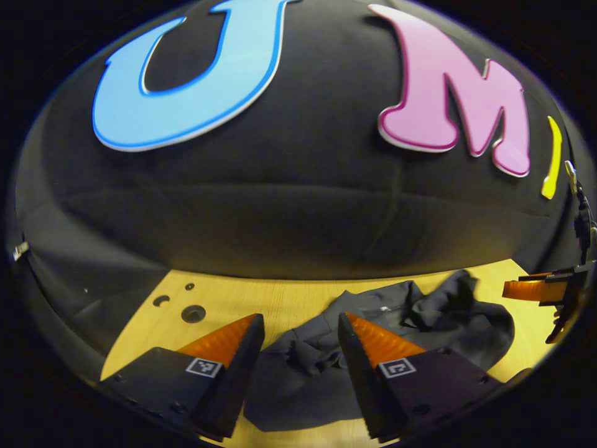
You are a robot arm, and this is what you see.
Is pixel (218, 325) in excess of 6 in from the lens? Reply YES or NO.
YES.

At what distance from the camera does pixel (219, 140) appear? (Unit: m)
0.189 m.

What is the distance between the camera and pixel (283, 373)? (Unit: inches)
8.1 in.

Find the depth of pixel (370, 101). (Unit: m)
0.155 m.

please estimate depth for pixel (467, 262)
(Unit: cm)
33.3 cm.

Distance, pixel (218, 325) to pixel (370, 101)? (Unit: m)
0.435 m.

